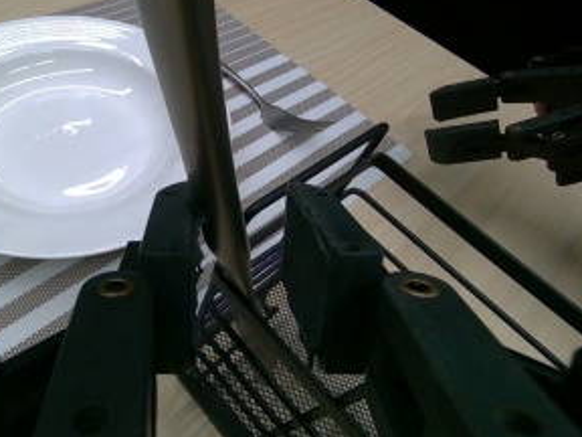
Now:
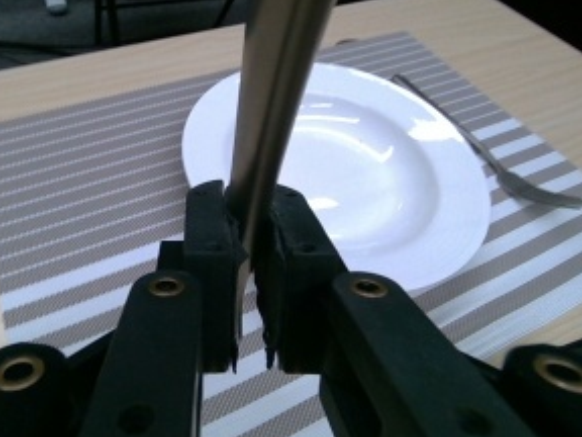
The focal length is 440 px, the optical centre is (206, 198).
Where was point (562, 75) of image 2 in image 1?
[330, 9]
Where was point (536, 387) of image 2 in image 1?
on the gripper
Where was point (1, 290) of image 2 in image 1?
out of view
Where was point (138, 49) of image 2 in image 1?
out of view
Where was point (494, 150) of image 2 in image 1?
[259, 87]
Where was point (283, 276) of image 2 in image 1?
on the gripper
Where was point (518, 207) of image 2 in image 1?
[279, 139]
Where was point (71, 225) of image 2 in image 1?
out of view
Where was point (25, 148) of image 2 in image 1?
out of view
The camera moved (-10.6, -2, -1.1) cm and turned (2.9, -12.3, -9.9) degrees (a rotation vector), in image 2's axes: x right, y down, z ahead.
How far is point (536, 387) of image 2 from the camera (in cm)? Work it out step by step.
Match in image 1: it moves with the camera, so can't triangulate
Depth ~ 5.4 cm
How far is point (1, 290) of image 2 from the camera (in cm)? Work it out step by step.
Match in image 1: out of view, so can't triangulate
Depth ~ 26.1 cm
